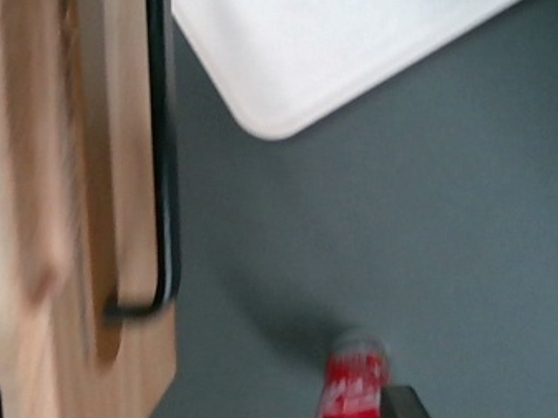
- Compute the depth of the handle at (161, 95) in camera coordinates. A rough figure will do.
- The camera is 237 millimeters from the handle at (161, 95).
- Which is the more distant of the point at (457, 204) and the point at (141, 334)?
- The point at (457, 204) is the more distant one.
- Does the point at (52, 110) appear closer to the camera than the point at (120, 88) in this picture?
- yes
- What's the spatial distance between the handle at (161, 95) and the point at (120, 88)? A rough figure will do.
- Close to 26 millimeters.
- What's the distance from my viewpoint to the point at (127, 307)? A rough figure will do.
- About 253 millimeters.
